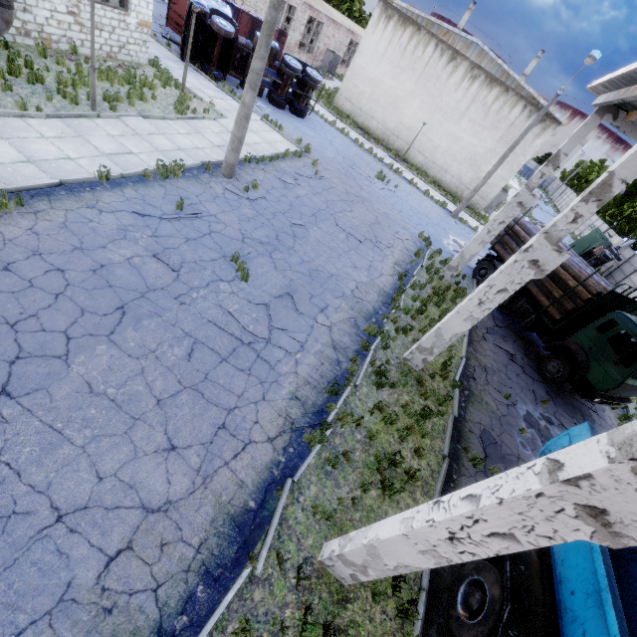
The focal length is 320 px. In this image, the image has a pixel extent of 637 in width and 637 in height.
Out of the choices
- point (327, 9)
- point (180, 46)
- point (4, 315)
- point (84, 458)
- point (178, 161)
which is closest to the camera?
point (84, 458)

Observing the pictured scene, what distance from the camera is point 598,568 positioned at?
165 inches

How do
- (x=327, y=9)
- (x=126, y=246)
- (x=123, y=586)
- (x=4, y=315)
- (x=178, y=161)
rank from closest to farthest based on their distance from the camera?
(x=123, y=586)
(x=4, y=315)
(x=126, y=246)
(x=178, y=161)
(x=327, y=9)

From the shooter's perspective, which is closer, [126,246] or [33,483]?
[33,483]

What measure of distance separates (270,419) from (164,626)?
10.8 ft

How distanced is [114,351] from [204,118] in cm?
1322

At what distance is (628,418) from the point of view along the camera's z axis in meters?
14.5

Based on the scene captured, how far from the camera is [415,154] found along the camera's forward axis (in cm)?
2781

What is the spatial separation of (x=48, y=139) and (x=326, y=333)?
380 inches

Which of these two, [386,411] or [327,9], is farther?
[327,9]

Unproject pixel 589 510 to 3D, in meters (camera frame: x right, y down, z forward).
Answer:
(2.18, 1.54, 2.55)

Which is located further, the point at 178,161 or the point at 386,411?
the point at 178,161

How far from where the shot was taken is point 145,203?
909cm

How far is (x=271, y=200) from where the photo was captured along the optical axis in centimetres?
1271

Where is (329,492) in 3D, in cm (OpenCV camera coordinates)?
(22, 339, 621)

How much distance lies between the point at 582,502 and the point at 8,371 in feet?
24.7

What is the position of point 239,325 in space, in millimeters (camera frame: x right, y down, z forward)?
(-1951, 184, 7852)

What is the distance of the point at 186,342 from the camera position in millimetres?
6883

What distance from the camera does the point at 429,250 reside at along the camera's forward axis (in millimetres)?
16766

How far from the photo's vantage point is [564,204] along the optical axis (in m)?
63.8

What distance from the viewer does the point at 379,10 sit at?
79.9 feet

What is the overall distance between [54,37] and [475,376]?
20.5m

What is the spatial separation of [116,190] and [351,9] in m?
82.5
